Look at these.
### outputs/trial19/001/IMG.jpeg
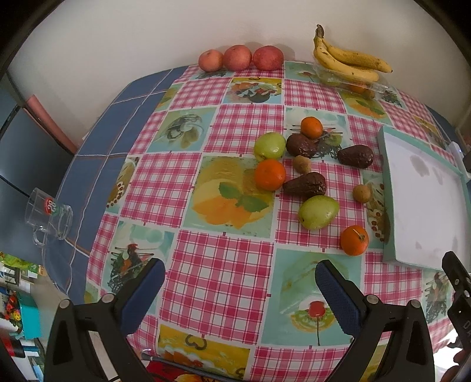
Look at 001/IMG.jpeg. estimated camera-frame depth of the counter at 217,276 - 196 millimetres.
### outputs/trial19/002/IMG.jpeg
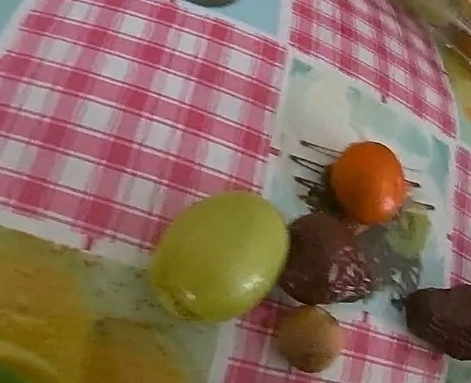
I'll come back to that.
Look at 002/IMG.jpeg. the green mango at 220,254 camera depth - 128 millimetres.
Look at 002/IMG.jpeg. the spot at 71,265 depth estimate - 138 millimetres.
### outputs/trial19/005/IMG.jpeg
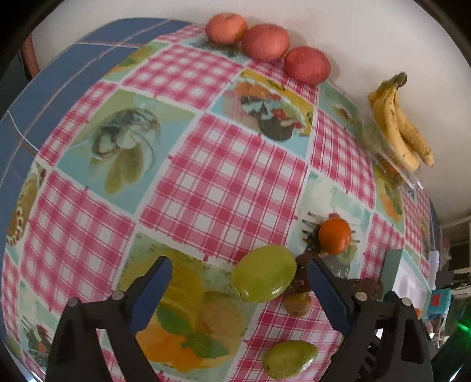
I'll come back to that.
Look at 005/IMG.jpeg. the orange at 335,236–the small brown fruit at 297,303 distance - 67 millimetres.
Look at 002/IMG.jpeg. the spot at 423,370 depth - 185 millimetres.
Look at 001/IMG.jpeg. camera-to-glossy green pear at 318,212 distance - 178 millimetres.
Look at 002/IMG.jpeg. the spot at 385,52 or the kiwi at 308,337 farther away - The spot at 385,52.
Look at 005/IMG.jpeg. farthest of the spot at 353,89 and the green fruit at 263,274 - The spot at 353,89.
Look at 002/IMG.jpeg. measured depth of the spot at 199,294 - 124 millimetres.
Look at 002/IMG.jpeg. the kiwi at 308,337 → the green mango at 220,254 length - 50 millimetres.
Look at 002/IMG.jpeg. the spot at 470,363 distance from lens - 200 millimetres.
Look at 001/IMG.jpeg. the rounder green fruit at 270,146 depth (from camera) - 222 millimetres.
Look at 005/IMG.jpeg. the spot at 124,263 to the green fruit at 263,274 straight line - 104 millimetres.
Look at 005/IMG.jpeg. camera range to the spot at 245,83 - 189 millimetres.
